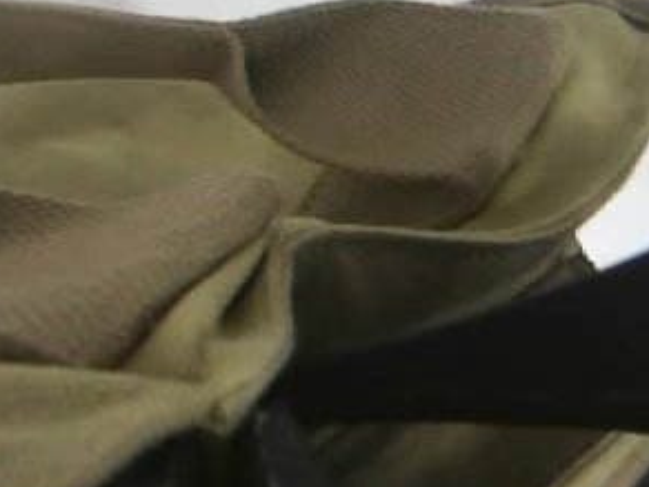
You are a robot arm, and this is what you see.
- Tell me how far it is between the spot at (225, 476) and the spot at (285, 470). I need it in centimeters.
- Roughly 0.7 cm.
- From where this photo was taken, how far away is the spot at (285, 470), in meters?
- Estimated at 0.100 m.
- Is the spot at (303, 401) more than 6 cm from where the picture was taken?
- yes
